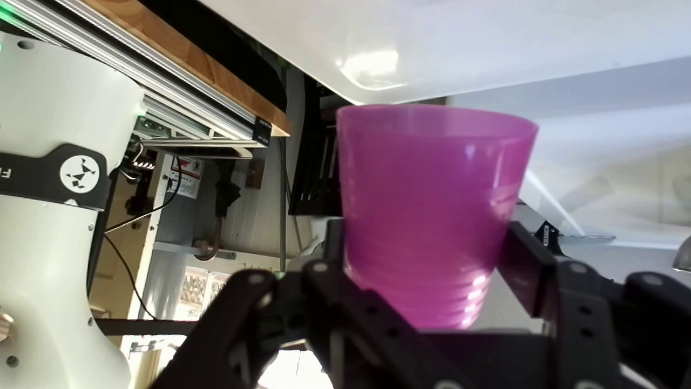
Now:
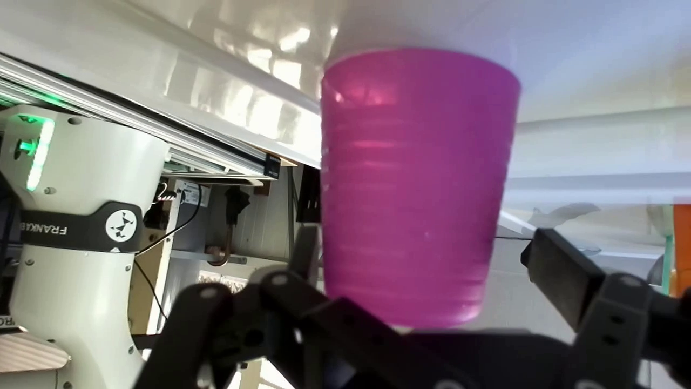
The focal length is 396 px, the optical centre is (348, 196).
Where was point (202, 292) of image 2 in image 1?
on the gripper
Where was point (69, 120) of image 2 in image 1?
[19, 43]
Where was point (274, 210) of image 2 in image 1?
[265, 203]
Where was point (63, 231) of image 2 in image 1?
[7, 174]
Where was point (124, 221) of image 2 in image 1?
[83, 169]
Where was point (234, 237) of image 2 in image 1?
[223, 231]
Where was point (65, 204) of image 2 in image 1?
[10, 142]
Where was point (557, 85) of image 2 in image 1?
out of view
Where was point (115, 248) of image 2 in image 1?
[72, 200]
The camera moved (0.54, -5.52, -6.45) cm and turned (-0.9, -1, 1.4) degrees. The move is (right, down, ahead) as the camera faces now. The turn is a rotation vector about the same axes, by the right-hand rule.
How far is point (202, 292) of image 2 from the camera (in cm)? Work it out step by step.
Same point in image 1: it moves with the camera, so can't triangulate
Depth by eye: about 10.5 cm
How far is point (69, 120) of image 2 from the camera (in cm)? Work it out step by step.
Same point in image 1: (19, 43)
Lens distortion: small
Corrected for the turn = (19, 43) rotated by (0.9, 1, -1.4) degrees = (25, 46)
Disparity in y = 46 - 120 = -74 px
Pixels from centre = 46 - 196 = -150 px
Depth = (focal length * move down - pixels from centre * move ahead) / disparity = (396 * (-5.52) - (-150) * (-6.45)) / (-74) = (-2185.92 - 967.5) / (-74) = -3153.42 / (-74) = 42.6 cm
